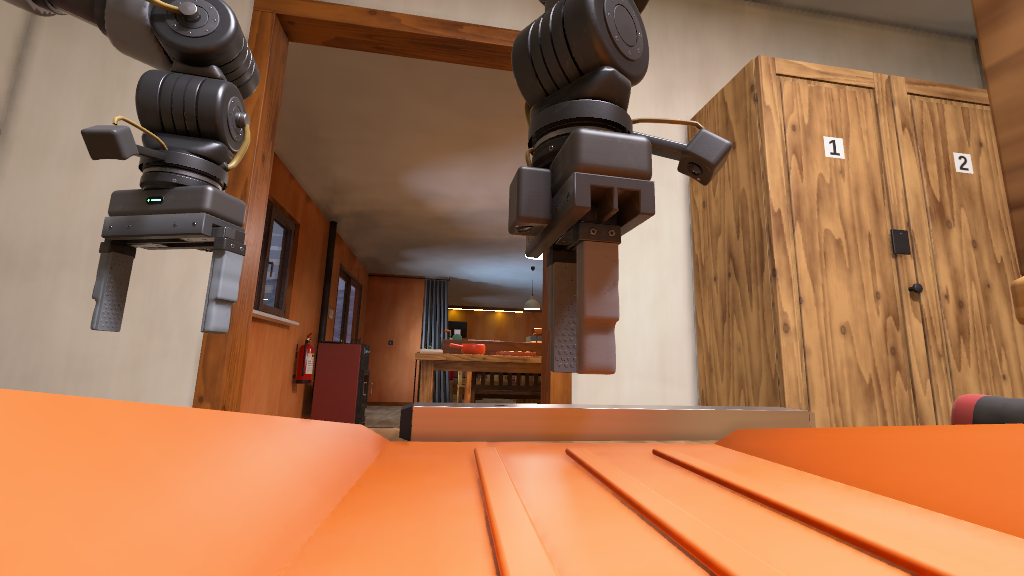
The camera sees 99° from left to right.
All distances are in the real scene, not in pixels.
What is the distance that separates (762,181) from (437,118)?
228.1 cm

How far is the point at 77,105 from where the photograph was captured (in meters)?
1.462

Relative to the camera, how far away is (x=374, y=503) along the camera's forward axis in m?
0.118

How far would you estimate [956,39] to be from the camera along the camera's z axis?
7.134 ft

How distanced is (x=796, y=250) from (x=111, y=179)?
2.196 meters

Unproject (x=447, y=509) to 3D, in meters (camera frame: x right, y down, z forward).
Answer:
(-0.017, 0.058, 0.115)

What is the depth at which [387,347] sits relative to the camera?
26.850ft

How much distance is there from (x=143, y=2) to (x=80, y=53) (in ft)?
5.409

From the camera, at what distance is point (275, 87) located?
5.409 ft

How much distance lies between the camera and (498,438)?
0.780 ft

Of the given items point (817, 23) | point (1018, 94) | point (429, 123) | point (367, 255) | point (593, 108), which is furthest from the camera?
point (367, 255)

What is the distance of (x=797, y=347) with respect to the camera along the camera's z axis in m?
1.255

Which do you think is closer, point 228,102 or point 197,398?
point 228,102

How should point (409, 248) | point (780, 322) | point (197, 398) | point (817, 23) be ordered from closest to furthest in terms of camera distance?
point (780, 322) < point (197, 398) < point (817, 23) < point (409, 248)

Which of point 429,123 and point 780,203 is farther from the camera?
point 429,123

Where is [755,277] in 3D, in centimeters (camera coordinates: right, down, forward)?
(76.1, -3.3, 136.5)

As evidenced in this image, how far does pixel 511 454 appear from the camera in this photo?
0.618ft

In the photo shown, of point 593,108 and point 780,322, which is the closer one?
point 593,108

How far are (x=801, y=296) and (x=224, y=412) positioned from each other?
150.7cm

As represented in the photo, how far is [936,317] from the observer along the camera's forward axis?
1.350 metres

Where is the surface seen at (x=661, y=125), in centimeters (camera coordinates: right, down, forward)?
(62.2, -67.6, 181.5)

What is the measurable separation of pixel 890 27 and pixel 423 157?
2978 mm

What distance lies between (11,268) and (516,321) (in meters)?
11.687
